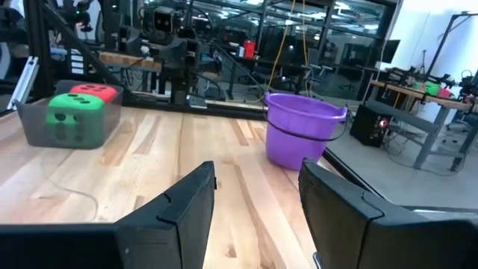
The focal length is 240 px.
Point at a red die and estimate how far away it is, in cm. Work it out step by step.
Location: (101, 90)
Edge pixels: (77, 85), (114, 96)
Apparent size = sqrt((114 - 77)**2 + (96 - 85)**2) = 39 px
Physical size ~ 8.5 cm
Depth = focal length * physical size / apparent size = 240 * 8.5 / 39 = 52.3 cm
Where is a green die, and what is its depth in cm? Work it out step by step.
Location: (75, 114)
Edge pixels: (75, 93), (75, 147)
Apparent size = 147 - 93 = 54 px
Physical size ~ 10.2 cm
Depth = focal length * physical size / apparent size = 240 * 10.2 / 54 = 45.3 cm
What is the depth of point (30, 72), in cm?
59.7
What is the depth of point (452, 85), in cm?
306.7
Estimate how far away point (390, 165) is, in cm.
279.6
